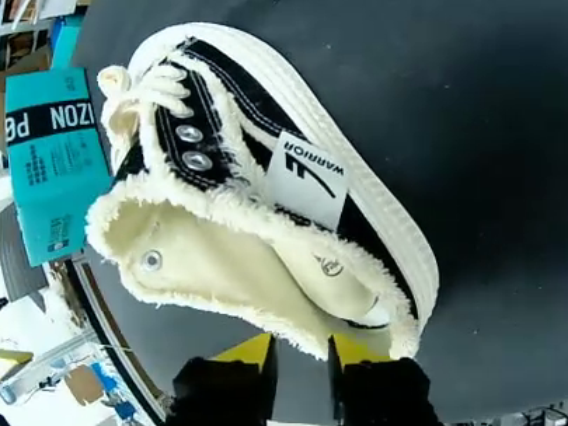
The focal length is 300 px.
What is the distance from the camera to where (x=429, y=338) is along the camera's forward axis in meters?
0.152

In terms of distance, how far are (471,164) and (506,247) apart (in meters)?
0.046

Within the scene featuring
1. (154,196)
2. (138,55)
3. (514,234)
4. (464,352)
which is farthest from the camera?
(138,55)

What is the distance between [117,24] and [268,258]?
1.181 feet

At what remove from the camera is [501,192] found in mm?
112

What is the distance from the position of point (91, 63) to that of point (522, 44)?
0.508 meters

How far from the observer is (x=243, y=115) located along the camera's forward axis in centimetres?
13.0

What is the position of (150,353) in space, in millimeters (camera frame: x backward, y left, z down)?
(-476, 257, 266)

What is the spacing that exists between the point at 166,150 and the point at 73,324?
4.905ft

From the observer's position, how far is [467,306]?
5.29 inches

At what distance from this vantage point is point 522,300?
11.4 cm

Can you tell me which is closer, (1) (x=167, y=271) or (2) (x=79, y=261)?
(1) (x=167, y=271)

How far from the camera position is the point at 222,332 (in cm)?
28.3

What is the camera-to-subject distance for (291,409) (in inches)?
10.10

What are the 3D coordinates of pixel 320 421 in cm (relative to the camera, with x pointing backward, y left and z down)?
(-23.4, -3.3, 20.2)

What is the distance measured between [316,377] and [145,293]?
0.164 meters

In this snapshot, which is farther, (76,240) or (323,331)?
(76,240)

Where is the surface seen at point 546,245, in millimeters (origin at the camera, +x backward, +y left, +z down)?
(-102, -129, 15)

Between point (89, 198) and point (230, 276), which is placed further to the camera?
point (89, 198)

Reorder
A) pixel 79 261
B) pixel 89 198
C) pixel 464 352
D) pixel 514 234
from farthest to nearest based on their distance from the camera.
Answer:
1. pixel 79 261
2. pixel 89 198
3. pixel 464 352
4. pixel 514 234

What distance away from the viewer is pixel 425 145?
5.14 inches

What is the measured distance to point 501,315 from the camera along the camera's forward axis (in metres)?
0.123

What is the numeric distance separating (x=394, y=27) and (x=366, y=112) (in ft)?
0.163
